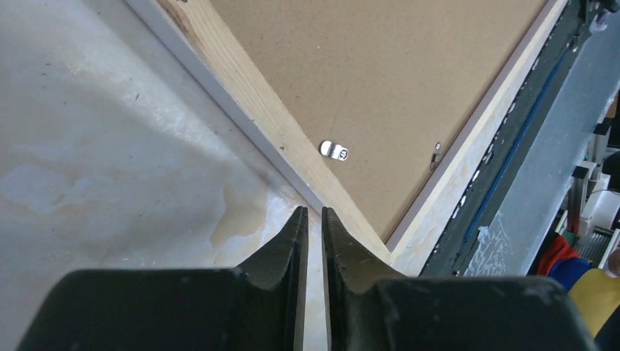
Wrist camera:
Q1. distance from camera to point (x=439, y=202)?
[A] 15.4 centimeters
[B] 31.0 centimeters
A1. [B]

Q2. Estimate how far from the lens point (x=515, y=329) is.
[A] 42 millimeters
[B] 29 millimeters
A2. [B]

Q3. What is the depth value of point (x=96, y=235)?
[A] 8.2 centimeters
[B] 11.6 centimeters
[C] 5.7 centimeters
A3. [B]

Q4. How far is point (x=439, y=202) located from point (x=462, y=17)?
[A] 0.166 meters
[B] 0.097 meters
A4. [A]

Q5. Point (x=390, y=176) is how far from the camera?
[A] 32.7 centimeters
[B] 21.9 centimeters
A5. [B]

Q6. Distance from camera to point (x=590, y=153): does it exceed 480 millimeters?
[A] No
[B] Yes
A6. [B]

